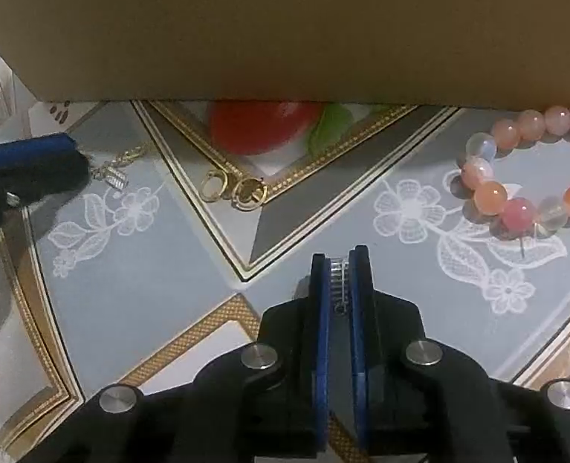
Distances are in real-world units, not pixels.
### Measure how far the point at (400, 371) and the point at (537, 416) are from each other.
Roughly 2.7 cm

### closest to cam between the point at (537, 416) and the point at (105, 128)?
The point at (537, 416)

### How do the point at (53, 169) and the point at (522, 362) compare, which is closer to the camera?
The point at (522, 362)

